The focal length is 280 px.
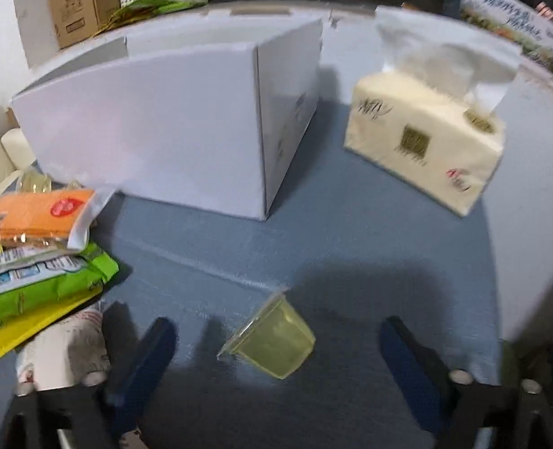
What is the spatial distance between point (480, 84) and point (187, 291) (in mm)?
260

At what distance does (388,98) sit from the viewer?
0.189 metres

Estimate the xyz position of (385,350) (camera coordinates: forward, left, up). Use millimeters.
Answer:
(96, -44, -50)

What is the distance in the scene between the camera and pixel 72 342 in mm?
92

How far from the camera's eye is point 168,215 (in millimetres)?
200

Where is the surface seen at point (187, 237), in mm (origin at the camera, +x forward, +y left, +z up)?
(185, 61, -8)

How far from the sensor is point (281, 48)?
0.458 feet

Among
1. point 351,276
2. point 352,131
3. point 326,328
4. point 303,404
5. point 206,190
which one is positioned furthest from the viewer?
point 352,131

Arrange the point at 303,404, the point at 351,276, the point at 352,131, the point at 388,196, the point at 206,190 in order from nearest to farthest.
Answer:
the point at 303,404
the point at 351,276
the point at 206,190
the point at 388,196
the point at 352,131

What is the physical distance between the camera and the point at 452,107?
168 mm

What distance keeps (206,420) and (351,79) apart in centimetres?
38.1

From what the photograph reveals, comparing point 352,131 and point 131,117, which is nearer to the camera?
point 131,117

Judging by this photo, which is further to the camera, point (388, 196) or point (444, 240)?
point (388, 196)

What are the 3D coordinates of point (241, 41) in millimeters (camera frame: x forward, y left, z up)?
(274, 41, 218)

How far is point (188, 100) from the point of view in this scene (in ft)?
0.440

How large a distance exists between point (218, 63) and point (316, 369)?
6.28 inches

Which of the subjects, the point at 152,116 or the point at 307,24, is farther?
the point at 307,24

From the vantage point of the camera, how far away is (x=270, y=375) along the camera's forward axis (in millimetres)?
125

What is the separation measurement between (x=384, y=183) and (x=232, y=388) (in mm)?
193

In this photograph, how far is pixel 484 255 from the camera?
17.2cm

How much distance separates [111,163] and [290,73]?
152 millimetres

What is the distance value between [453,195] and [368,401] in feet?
0.551

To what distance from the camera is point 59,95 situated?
144 mm
